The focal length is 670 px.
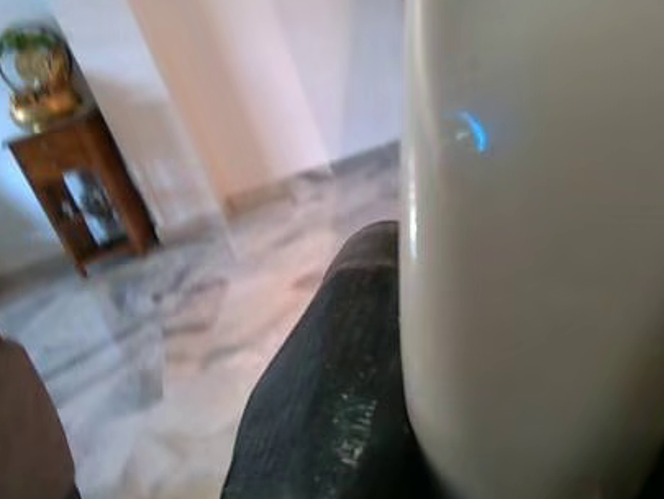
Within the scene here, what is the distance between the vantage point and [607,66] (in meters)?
0.05

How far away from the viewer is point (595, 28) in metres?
0.05

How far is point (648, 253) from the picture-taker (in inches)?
2.41

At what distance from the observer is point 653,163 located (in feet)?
0.19

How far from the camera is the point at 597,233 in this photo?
6.1 cm

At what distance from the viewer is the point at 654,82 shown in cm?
5.4
